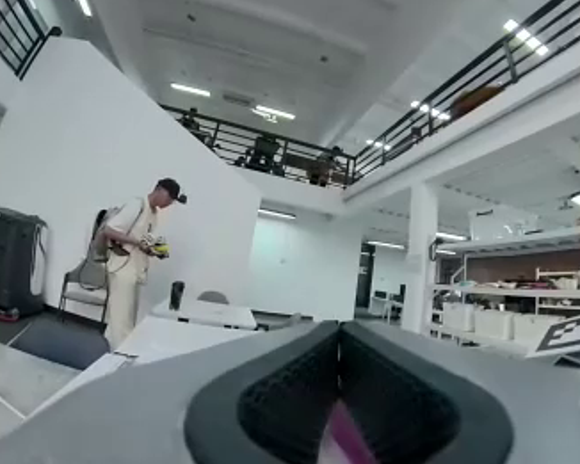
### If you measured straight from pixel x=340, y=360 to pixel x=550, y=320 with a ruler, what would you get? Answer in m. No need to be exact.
about 2.24 meters

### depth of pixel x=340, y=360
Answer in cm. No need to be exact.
about 11 centimeters

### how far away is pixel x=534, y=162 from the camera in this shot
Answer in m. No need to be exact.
about 2.26 meters

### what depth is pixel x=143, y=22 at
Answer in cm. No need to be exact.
about 455 centimeters

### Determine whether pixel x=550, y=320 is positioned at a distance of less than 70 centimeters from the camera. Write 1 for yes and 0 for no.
0

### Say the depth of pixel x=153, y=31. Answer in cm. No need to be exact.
about 477 centimeters

